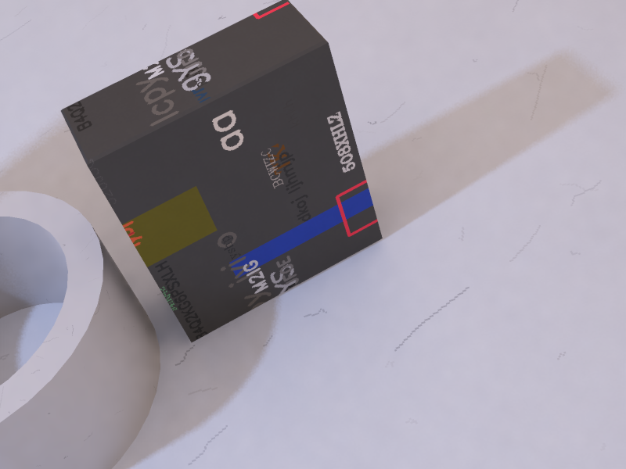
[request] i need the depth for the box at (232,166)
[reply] Roughly 27.1 cm from the viewpoint.
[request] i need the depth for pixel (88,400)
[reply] Roughly 26.8 cm from the viewpoint.
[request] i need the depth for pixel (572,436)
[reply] Roughly 25.8 cm from the viewpoint.
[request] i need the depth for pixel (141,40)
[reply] Roughly 43.6 cm from the viewpoint.
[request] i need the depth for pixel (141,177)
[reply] Roughly 25.9 cm from the viewpoint.
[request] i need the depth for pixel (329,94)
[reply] Roughly 27.0 cm from the viewpoint.
